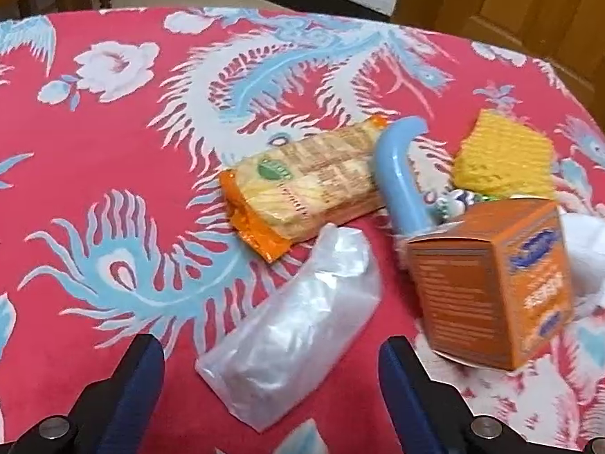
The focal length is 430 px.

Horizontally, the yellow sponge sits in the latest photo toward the right.
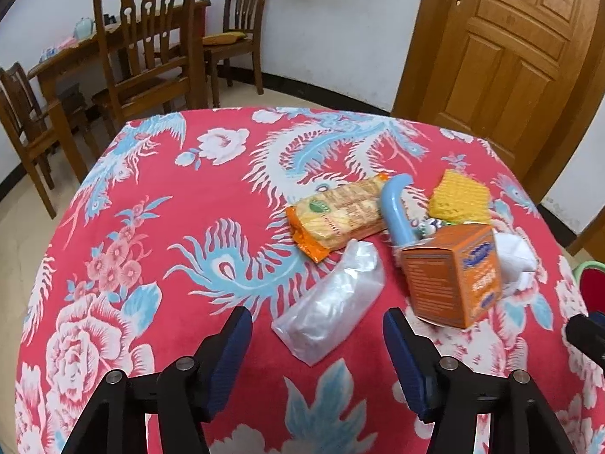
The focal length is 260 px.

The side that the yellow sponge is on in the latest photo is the right.
